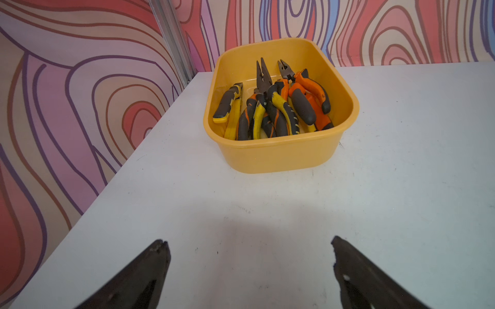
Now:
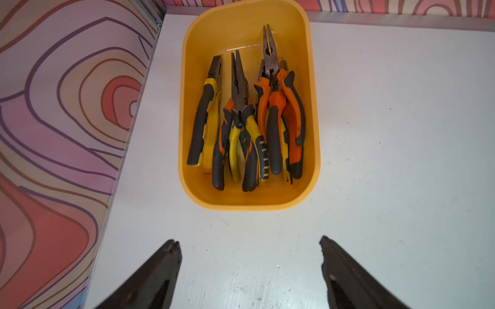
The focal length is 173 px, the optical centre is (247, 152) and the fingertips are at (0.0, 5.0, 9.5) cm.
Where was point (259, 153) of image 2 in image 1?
[288, 113]
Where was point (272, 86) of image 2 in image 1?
[291, 81]
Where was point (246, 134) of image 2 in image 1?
[271, 110]
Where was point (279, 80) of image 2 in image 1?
[297, 76]
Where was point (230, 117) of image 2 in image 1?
[254, 101]
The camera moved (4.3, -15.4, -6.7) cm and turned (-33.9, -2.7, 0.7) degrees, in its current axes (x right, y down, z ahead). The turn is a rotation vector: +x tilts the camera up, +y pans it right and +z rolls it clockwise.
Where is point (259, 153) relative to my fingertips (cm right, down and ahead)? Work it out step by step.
Match in image 1: (288, 113)
Lens distortion: small
With the camera's turn undone = (288, 113) rotated by (33.9, 2.7, -0.7) degrees = (315, -34)
Parallax in y = -34 − 153 = -187 px
Pixels from centre = -34 − 152 = -186 px
Depth = (focal length × move down − pixels from centre × move ahead) ÷ parallax = (173 × (-15.4) − (-186) × (-6.7)) ÷ (-187) = (-2664.2 − 1246.2) ÷ (-187) = -3910.4 ÷ (-187) = 20.9 cm
Right of the camera = (x − centre x) × depth ÷ focal length = (259 − 247) × 20.9 ÷ 173 = 1.4 cm
Down from the camera = (y − centre y) × depth ÷ focal length = (153 − 152) × 20.9 ÷ 173 = 0.1 cm
From the fingertips = (right, down, depth) − fingertips = (1.4, 0.1, 20.9) − (0.0, 5.0, 9.5) = (1.4, -4.9, 11.4) cm
If I closed now, would that point be between the fingertips? no
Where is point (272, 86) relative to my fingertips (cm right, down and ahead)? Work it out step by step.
Match in image 1: (291, 81)
Lens distortion: small
With the camera's turn undone = (291, 81) rotated by (33.9, 2.7, -0.7) degrees = (331, -112)
Parallax in y = -112 − 86 = -198 px
Pixels from centre = -112 − 152 = -264 px
Depth = (focal length × move down − pixels from centre × move ahead) ÷ parallax = (173 × (-15.4) − (-264) × (-6.7)) ÷ (-198) = (-2664.2 − 1768.8) ÷ (-198) = -4433 ÷ (-198) = 22.4 cm
Right of the camera ≈ 3.2 cm
Down from the camera ≈ -7.9 cm
From the fingertips = (right, down, depth) − fingertips = (3.2, -7.9, 22.4) − (0.0, 5.0, 9.5) = (3.2, -12.9, 12.9) cm
If I closed now, would that point be between the fingertips? no
